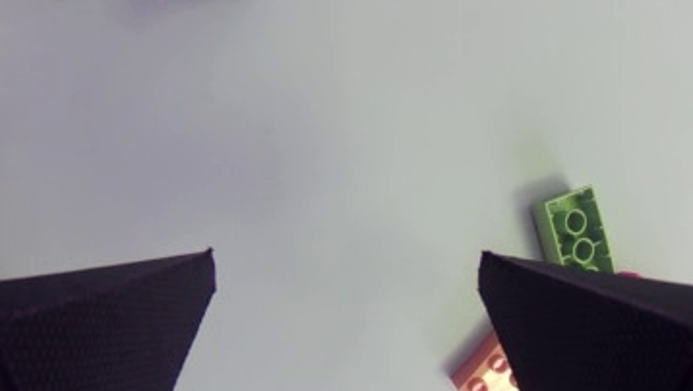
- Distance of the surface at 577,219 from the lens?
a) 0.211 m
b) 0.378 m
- a)
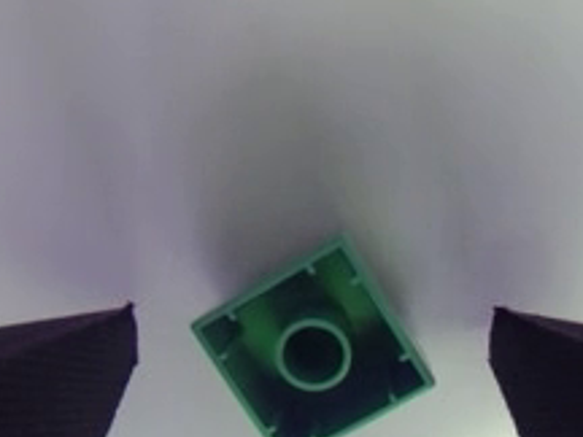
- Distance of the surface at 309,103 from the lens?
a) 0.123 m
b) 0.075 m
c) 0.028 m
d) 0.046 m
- a)
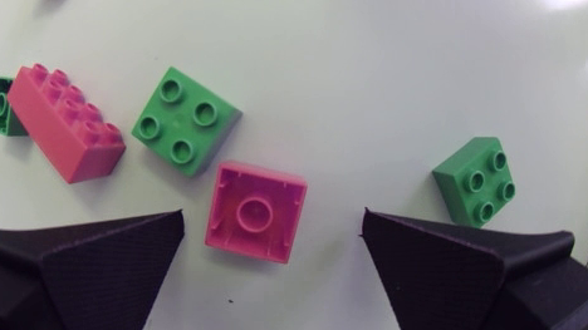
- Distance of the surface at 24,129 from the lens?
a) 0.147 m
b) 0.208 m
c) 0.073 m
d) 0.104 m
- d)
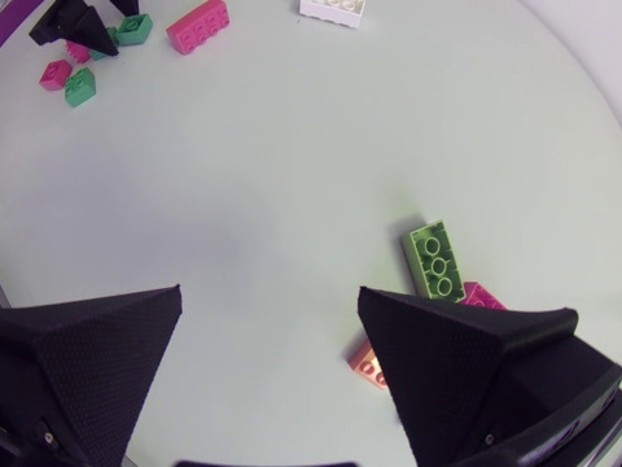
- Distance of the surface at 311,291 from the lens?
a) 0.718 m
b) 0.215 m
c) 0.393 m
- b)
